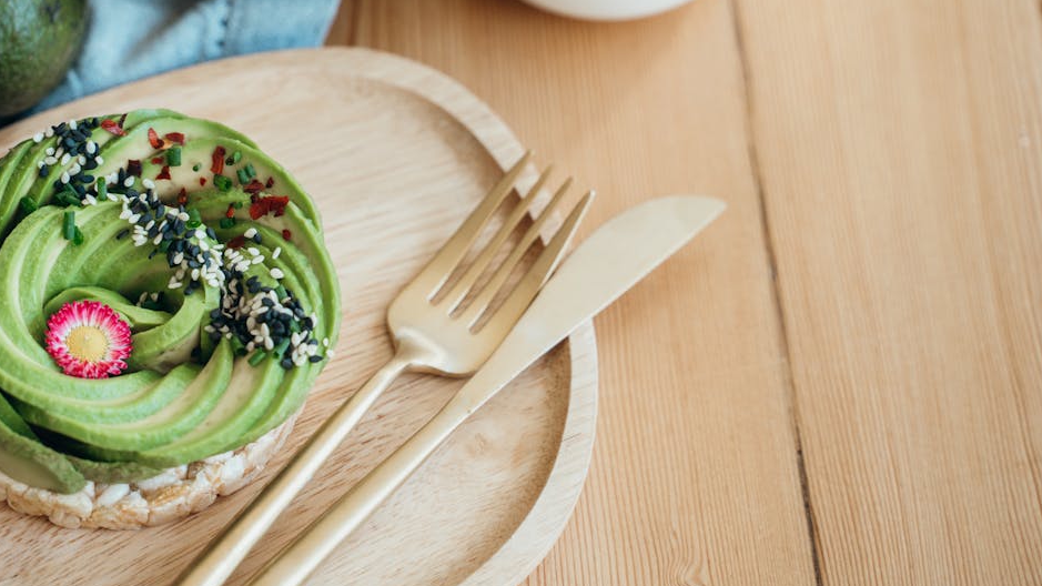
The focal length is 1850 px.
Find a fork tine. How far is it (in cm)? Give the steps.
Position in the image: (509, 262)
Opposite edges: (466, 324), (570, 178)
Span in the image = √((570 − 466)² + (324 − 178)²) = 179 px
Physical span ≈ 4.1 cm
Depth = focal length × physical span / span in the image = 1850 × 4.1 / 179 = 42.4 cm
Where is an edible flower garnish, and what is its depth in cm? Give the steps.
Position in the image: (88, 340)
Opposite edges: (48, 323), (128, 356)
Span in the image = √((128 − 48)² + (356 − 323)²) = 87 px
Physical span ≈ 1.8 cm
Depth = focal length × physical span / span in the image = 1850 × 1.8 / 87 = 38.3 cm
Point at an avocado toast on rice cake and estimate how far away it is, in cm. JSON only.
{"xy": [123, 321], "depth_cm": 38.5}
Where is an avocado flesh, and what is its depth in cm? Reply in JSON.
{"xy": [161, 340], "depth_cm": 38.2}
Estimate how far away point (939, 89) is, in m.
0.477
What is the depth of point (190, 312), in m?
0.385
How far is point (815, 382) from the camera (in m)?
0.430
